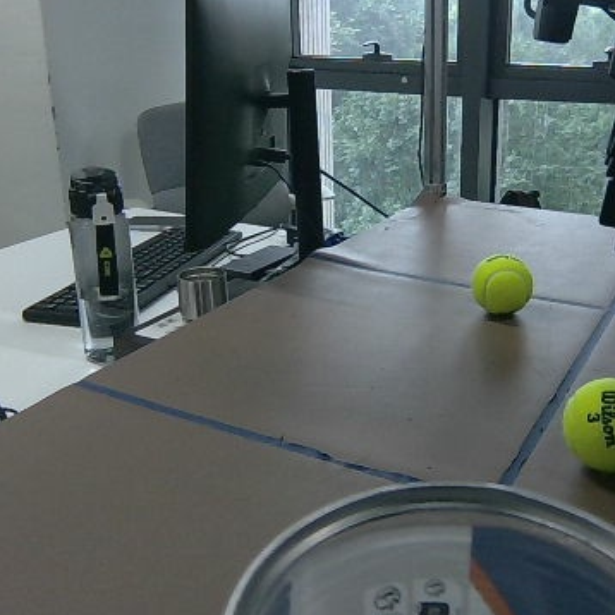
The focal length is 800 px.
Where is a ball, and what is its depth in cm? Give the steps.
Position in the image: (610, 420)
Opposite edges: (610, 378), (610, 471)
Size in pixels = 471 - 378 = 93 px
Actual size ≈ 6.6 cm
Depth = focal length * actual size / size in pixels = 800 * 6.6 / 93 = 56.8 cm
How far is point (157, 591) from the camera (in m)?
0.472
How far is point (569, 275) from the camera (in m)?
1.023
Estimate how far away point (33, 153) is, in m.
2.248
